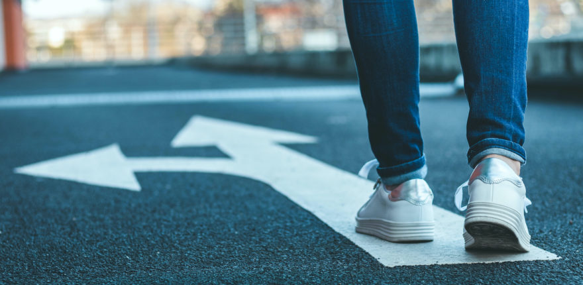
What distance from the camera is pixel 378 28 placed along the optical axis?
1.52m

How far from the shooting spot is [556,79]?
6508 millimetres

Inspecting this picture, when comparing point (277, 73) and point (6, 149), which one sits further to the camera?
point (277, 73)

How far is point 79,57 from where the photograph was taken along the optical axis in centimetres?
3052

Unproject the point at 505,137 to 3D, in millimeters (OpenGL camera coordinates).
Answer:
(455, 11, -1408)

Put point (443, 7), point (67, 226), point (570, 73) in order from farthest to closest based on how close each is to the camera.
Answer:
1. point (443, 7)
2. point (570, 73)
3. point (67, 226)

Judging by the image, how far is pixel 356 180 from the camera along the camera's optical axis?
2400 mm

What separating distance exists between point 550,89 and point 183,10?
3552 centimetres

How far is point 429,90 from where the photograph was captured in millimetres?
7270

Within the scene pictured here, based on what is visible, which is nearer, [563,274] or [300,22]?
[563,274]

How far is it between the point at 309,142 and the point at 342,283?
88.2 inches

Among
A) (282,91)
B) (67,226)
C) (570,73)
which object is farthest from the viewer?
(282,91)

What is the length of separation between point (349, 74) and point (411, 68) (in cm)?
912

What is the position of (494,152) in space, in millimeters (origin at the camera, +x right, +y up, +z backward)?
(431, -20, -1405)

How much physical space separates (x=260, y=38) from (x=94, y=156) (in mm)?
18598

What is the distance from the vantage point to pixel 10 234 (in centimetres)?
173

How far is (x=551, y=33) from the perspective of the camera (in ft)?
40.5

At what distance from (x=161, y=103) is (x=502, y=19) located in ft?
16.6

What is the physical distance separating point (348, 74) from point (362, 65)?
913 centimetres

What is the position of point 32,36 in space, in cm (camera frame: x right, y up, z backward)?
(-1156, 472, -2961)

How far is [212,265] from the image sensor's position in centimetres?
141

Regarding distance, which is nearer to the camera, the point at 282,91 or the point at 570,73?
the point at 570,73

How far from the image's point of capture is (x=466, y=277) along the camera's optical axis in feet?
4.19
